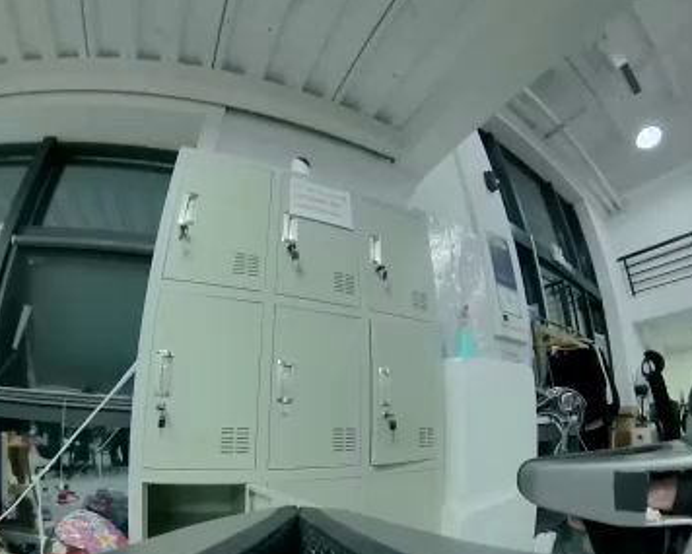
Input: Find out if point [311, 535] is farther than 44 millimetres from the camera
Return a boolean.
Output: true
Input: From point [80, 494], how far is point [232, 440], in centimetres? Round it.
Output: about 130 centimetres
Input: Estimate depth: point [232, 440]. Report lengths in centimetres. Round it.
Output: about 56 centimetres
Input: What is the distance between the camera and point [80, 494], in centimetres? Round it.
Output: about 83 centimetres
